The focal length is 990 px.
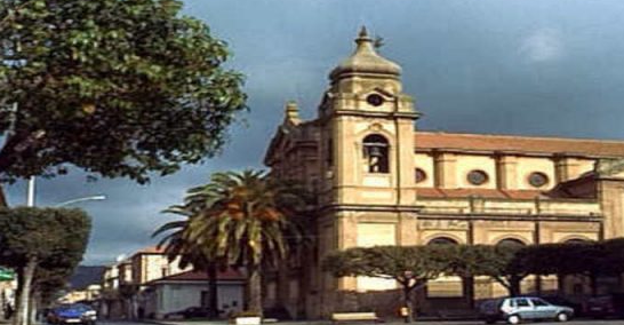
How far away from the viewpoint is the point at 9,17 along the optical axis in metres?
10.6

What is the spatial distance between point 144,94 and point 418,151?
55.6m

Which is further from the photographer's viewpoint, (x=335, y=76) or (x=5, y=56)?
(x=335, y=76)

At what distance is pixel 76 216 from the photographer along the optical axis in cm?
3672

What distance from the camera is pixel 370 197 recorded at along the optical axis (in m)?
61.2

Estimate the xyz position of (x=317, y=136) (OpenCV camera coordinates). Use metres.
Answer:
(0.37, -1.82, 70.11)

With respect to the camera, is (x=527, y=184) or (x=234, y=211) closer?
(x=234, y=211)

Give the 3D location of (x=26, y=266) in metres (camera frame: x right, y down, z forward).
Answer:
(-10.12, 3.68, 35.43)

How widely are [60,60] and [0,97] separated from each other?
1.38 meters

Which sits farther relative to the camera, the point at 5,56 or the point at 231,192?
the point at 231,192

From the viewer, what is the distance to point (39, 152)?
14905mm

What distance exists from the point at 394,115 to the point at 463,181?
30.7 feet

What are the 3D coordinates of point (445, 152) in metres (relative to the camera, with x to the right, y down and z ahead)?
(9.18, -0.67, 68.11)

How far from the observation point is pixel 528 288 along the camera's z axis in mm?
63180

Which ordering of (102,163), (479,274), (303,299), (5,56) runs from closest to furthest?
1. (5,56)
2. (102,163)
3. (479,274)
4. (303,299)

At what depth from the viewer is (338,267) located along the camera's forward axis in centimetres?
5603

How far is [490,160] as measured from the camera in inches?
2729

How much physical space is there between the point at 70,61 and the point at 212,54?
2.08 metres

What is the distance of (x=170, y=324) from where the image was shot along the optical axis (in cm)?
6157

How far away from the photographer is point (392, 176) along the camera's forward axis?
2436 inches

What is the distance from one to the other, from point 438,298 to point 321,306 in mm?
7334

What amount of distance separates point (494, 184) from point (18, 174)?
56230 millimetres

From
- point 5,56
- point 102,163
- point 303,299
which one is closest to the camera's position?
point 5,56
